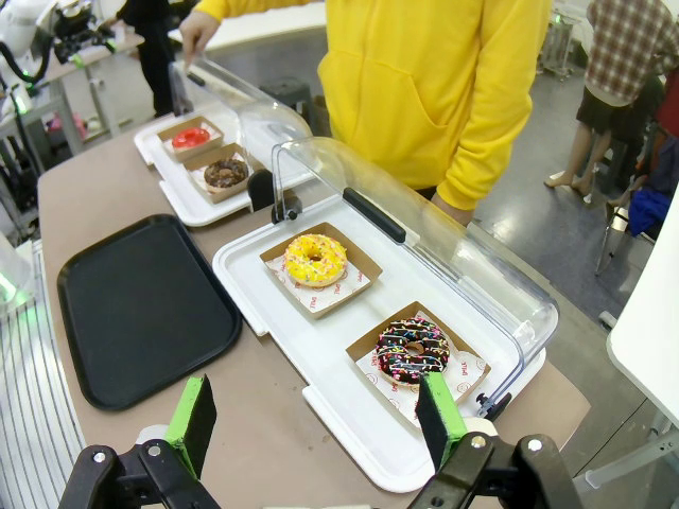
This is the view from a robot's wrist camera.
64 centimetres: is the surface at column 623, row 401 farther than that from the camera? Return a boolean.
True
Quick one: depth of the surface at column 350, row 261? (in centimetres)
About 60.8 centimetres
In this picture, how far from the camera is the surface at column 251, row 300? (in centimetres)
About 58.5 centimetres
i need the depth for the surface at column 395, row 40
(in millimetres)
About 511 millimetres
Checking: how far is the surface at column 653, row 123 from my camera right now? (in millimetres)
About 1349 millimetres
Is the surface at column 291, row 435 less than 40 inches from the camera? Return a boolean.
True
